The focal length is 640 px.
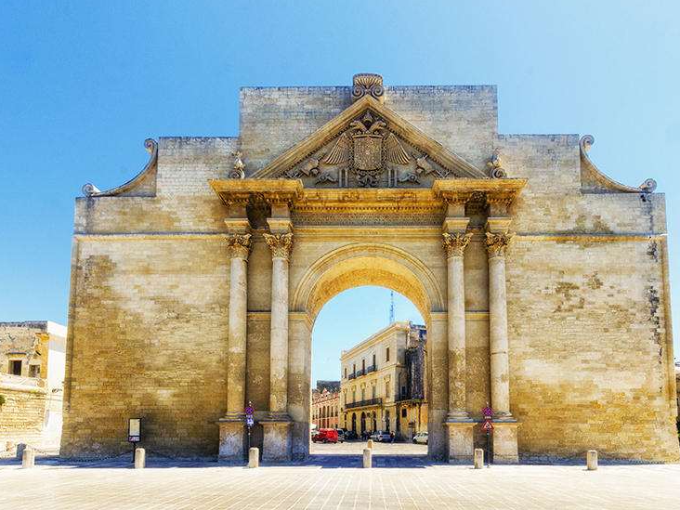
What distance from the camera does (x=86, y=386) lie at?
839 inches

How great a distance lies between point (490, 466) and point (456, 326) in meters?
4.34

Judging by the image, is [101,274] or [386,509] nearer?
[386,509]

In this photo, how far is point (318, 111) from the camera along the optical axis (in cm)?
2293

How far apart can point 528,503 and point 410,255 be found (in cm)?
1148

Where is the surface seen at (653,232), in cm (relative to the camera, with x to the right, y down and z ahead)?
(1070, -76, 2163)

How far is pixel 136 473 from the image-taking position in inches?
662

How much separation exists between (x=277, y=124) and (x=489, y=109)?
7551mm

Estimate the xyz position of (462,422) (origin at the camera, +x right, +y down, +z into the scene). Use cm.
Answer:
(375, 513, 1955)

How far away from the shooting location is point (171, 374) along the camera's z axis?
2119cm

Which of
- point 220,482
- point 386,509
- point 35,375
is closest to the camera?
point 386,509

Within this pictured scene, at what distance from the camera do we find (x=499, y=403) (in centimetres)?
1991

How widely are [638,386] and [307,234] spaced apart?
11997 mm

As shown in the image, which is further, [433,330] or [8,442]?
[8,442]

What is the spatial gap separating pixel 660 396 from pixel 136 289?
17723 mm

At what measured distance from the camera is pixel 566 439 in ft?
66.6

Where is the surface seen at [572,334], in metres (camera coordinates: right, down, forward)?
(7.70, 2.64, 21.00)

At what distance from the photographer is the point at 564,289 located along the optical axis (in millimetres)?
21348

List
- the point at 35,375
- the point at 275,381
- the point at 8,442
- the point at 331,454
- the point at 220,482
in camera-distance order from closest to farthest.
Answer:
the point at 220,482, the point at 275,381, the point at 331,454, the point at 8,442, the point at 35,375

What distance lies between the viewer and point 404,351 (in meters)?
49.1

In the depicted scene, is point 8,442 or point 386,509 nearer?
point 386,509

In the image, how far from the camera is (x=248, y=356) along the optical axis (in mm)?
21068

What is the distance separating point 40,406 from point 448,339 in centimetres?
2695
